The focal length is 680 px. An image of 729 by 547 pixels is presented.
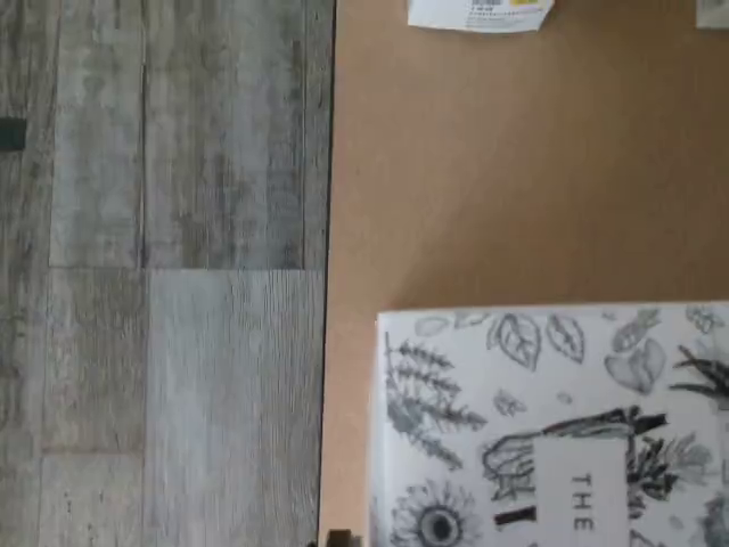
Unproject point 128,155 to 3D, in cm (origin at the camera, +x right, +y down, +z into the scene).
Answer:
(-13.3, -7.0, 37.3)

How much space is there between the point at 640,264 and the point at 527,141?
73 millimetres

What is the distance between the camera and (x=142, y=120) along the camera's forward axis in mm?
374

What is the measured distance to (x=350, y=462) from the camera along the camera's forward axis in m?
0.293

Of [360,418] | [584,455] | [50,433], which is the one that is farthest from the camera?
[50,433]

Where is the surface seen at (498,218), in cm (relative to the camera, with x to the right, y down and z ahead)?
(5.4, -3.0, 30.1)

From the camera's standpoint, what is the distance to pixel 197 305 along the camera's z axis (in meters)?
0.369

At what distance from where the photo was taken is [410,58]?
30.4cm

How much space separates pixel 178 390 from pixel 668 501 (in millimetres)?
297

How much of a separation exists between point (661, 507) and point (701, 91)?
0.822ft

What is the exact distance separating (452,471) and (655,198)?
23.0 centimetres

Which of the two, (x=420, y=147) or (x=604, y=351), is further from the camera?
(x=420, y=147)

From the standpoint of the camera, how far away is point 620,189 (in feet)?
0.993

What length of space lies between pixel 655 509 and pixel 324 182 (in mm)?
290

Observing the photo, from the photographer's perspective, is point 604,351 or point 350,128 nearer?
point 604,351

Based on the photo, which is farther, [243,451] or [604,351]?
[243,451]

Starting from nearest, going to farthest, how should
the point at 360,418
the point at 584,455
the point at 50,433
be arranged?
the point at 584,455 < the point at 360,418 < the point at 50,433

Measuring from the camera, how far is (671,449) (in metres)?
0.111

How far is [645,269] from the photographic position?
0.989ft

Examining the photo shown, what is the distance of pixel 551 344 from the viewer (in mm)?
114

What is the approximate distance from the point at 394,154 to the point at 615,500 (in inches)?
8.45

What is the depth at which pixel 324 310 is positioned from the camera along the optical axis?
0.375 meters

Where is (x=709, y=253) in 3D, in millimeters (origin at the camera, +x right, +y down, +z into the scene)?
(146, -14, 302)
